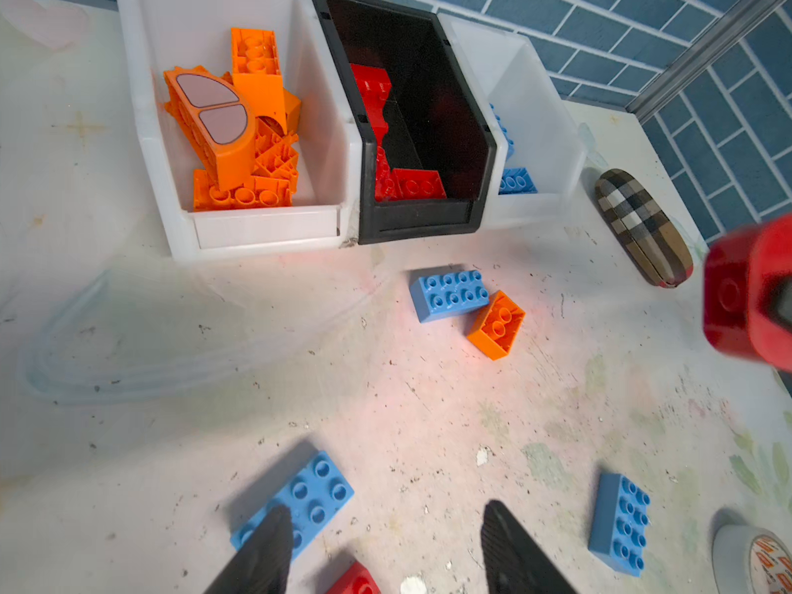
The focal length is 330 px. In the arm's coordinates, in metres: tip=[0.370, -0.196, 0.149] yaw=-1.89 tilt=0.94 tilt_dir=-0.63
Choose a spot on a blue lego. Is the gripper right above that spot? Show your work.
Blue lego: pixel (316, 493)
Where the gripper would land: (310, 490)
Gap right in the picture ~ 0.004 m
Gap up in the picture ~ -0.002 m
Picture right, in the arm's axes = (cos(yaw), sin(yaw)) = (cos(-1.89), sin(-1.89)) = (-0.314, -0.949)
Picture up, in the arm's axes = (-sin(yaw), cos(yaw)) = (0.949, -0.314)
Move = gap right * picture right + gap up * picture up = 0.004 * (-0.314, -0.949) + (-0.002) * (0.949, -0.314) = (-0.003, -0.003) m
Goal = tip + move = (0.370, -0.196) + (-0.003, -0.003) = (0.367, -0.199) m
Length of the move = sqrt((-0.003)**2 + (-0.003)**2) = 0.004 m
Lined up (within 0.02 m)? 0.004 < 0.02, so yes
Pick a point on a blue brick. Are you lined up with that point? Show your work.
Blue brick: pixel (445, 295)
Where the gripper would land: (310, 490)
Gap right in the picture ~ 0.099 m
Gap up in the picture ~ 0.134 m
Picture right, in the arm's axes = (cos(yaw), sin(yaw)) = (cos(-1.89), sin(-1.89)) = (-0.314, -0.949)
Picture up, in the arm's axes = (-sin(yaw), cos(yaw)) = (0.949, -0.314)
Move = gap right * picture right + gap up * picture up = 0.099 * (-0.314, -0.949) + 0.134 * (0.949, -0.314) = (0.096, -0.136) m
Goal = tip + move = (0.370, -0.196) + (0.096, -0.136) = (0.466, -0.332) m
Length of the move = sqrt(0.096**2 + (-0.136)**2) = 0.166 m
Lined up (within 0.02 m)? 0.166 >= 0.02, so no
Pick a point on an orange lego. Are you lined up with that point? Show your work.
Orange lego: pixel (494, 330)
Where the gripper would land: (310, 490)
Gap right in the picture ~ 0.151 m
Gap up in the picture ~ 0.114 m
Picture right, in the arm's axes = (cos(yaw), sin(yaw)) = (cos(-1.89), sin(-1.89)) = (-0.314, -0.949)
Picture up, in the arm's axes = (-sin(yaw), cos(yaw)) = (0.949, -0.314)
Move = gap right * picture right + gap up * picture up = 0.151 * (-0.314, -0.949) + 0.114 * (0.949, -0.314) = (0.061, -0.179) m
Goal = tip + move = (0.370, -0.196) + (0.061, -0.179) = (0.431, -0.375) m
Length of the move = sqrt(0.061**2 + (-0.179)**2) = 0.189 m
Lined up (within 0.02 m)? 0.189 >= 0.02, so no
